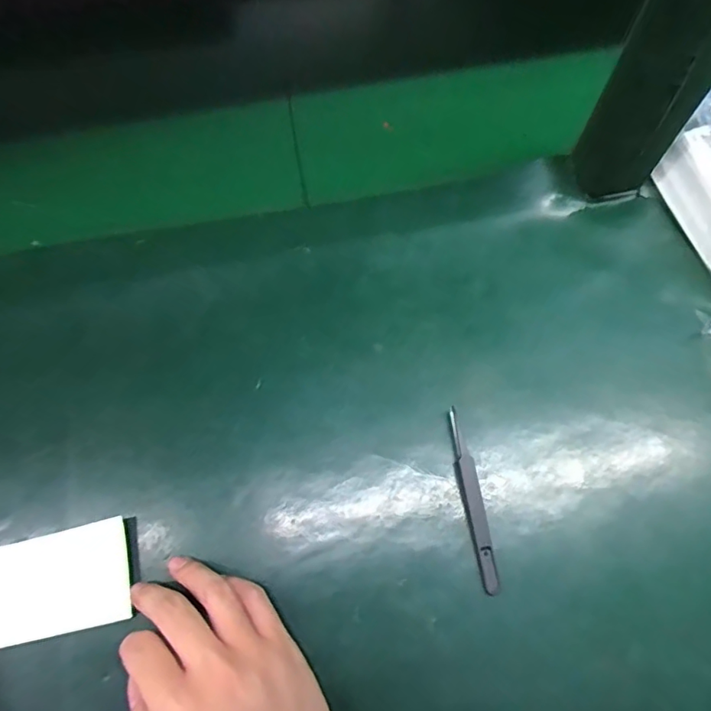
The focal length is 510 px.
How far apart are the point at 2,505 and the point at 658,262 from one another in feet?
1.637

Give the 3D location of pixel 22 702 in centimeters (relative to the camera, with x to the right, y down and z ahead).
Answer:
(-19.5, 20.3, 29.6)

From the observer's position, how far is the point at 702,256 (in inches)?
14.60

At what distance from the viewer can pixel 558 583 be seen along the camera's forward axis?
1.008ft

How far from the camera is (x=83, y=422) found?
1.174ft

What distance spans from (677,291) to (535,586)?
236 mm

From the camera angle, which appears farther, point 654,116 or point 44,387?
point 44,387

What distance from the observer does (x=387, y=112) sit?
448mm

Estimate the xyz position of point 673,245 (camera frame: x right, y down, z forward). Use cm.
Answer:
(24.2, -8.4, 38.4)

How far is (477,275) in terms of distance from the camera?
1.249 feet

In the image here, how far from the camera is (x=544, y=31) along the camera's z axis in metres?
0.626

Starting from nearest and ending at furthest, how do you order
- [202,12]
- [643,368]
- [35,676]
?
1. [35,676]
2. [643,368]
3. [202,12]

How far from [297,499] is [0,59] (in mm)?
715

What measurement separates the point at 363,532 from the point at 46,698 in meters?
0.208

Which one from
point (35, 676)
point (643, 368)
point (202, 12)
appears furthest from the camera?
point (202, 12)

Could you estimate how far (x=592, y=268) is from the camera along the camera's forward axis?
0.383 meters

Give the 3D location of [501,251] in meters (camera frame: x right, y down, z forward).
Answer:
(0.112, -0.080, 0.386)

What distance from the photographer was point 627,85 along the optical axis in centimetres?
33.0

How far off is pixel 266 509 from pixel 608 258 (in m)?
0.310

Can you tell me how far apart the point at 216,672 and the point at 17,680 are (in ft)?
0.464

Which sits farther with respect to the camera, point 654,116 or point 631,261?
point 631,261

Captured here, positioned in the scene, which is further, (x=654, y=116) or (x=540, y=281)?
(x=540, y=281)

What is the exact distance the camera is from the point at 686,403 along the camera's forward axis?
1.133 ft
